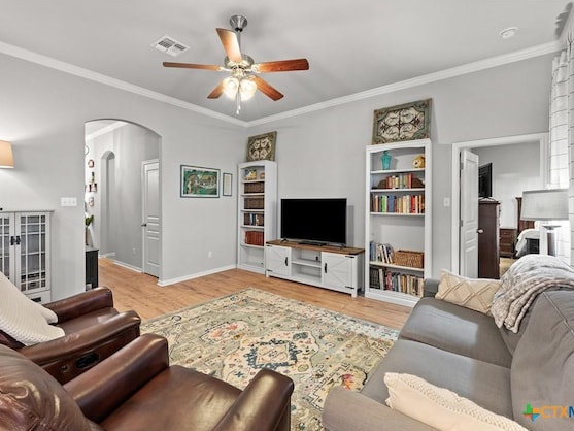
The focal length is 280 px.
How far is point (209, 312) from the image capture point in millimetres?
3217

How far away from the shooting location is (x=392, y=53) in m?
3.06

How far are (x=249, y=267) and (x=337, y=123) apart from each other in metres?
3.01

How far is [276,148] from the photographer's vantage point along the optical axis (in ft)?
17.1

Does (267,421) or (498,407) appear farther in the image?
(498,407)

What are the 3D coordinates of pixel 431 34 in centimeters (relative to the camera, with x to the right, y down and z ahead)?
(138, -174, 272)

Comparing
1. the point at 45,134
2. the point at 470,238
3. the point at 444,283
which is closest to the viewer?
the point at 444,283

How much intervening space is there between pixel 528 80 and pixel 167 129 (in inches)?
182

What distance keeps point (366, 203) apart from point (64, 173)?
12.7 feet

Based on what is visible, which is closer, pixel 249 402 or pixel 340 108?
pixel 249 402

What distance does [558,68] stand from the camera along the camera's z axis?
258 centimetres

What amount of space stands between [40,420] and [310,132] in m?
4.67

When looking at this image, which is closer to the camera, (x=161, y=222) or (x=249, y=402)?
(x=249, y=402)

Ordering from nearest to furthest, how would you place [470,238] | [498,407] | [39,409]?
[39,409]
[498,407]
[470,238]

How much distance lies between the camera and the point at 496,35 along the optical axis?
9.03 feet

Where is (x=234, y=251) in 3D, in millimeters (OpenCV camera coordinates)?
(-1051, 707, 5536)

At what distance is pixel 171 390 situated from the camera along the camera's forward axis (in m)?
1.24

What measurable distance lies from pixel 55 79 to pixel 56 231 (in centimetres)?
178

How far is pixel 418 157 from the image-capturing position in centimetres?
370

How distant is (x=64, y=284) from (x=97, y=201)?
3756 millimetres

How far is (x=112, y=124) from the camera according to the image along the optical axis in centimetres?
574

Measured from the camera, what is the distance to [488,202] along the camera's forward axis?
4.18m

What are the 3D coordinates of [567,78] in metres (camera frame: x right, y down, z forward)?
(2.30, -1.12, 2.36)
